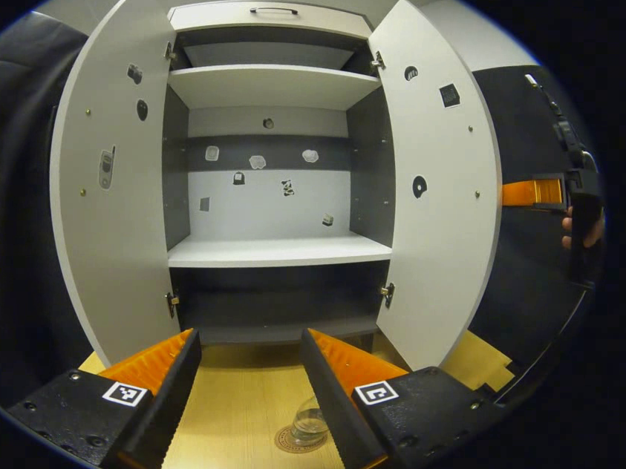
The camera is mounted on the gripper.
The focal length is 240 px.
Prompt: Which of the two, the spot at pixel column 229, row 404 or the spot at pixel column 228, row 99, is further from the camera?
1) the spot at pixel column 229, row 404
2) the spot at pixel column 228, row 99
Response: 2

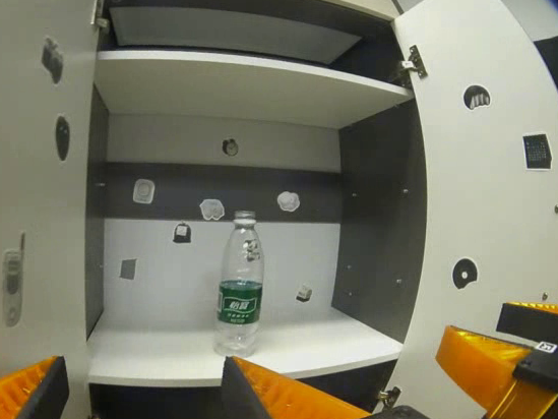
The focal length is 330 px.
Prompt: Which of the two, the spot at pixel column 238, row 396 or the spot at pixel column 131, row 135, is further from the camera?
1) the spot at pixel column 238, row 396
2) the spot at pixel column 131, row 135
Response: 2

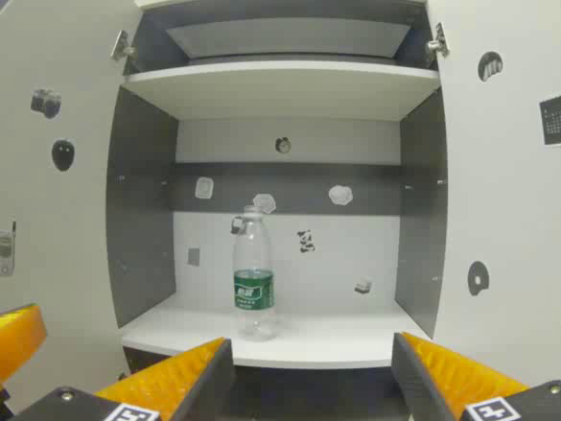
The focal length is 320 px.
Prompt: Which of the two, the spot at pixel column 247, row 269 or the spot at pixel column 501, row 326, is further from the camera?
1) the spot at pixel column 501, row 326
2) the spot at pixel column 247, row 269
Response: 2

